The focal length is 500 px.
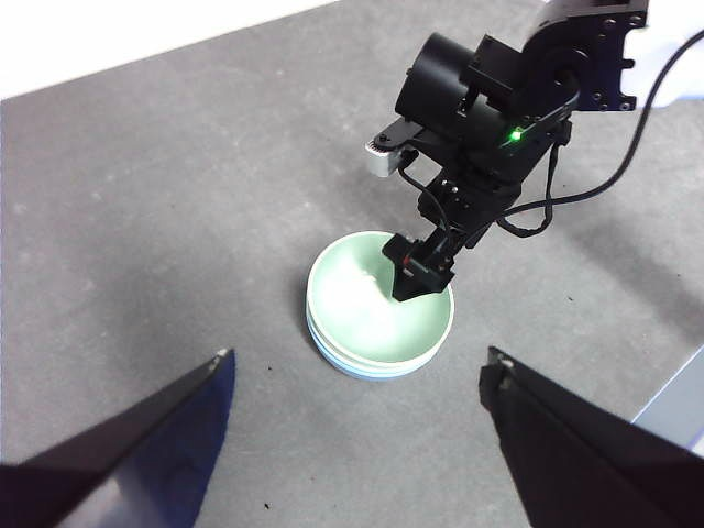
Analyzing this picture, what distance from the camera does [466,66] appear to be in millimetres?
320

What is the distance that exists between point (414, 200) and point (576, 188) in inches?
9.37

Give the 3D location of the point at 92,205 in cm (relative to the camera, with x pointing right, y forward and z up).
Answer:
(-31.1, 58.5, 6.9)

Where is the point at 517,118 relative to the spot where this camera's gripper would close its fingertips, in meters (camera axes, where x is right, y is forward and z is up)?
(0.102, 0.190, 0.121)

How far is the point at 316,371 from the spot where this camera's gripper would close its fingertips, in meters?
0.372

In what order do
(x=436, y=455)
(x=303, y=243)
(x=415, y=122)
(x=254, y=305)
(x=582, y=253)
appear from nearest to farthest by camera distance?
1. (x=415, y=122)
2. (x=436, y=455)
3. (x=254, y=305)
4. (x=303, y=243)
5. (x=582, y=253)

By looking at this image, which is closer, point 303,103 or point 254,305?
point 254,305

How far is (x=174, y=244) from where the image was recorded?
56.6 cm

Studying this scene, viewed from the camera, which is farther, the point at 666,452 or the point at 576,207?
the point at 576,207

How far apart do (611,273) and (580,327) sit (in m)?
0.100

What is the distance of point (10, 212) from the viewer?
0.566 m

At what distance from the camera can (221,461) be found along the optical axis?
0.436 metres

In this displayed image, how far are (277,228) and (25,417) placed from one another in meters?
0.308

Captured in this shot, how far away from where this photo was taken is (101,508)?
0.075 m

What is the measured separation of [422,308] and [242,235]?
0.234 meters

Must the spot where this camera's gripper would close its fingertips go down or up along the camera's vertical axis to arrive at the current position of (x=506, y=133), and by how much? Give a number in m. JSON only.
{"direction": "up", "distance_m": 0.113}

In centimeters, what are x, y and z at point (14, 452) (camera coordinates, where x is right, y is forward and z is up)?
(-29.1, 42.1, -15.9)

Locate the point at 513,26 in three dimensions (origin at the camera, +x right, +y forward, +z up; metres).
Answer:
(0.287, 0.942, 0.446)

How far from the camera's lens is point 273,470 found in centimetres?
43.6

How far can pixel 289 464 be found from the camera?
0.441 m

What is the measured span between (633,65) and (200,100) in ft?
1.927

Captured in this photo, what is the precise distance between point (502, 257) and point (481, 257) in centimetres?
2.7

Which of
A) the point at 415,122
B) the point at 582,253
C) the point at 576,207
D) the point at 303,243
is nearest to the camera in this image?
the point at 415,122

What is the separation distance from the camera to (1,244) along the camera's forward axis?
540 millimetres

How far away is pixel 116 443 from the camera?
83 millimetres

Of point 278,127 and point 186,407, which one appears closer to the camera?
point 186,407

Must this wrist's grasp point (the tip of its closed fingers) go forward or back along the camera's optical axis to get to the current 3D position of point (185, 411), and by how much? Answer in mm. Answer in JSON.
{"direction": "back", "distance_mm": 33}
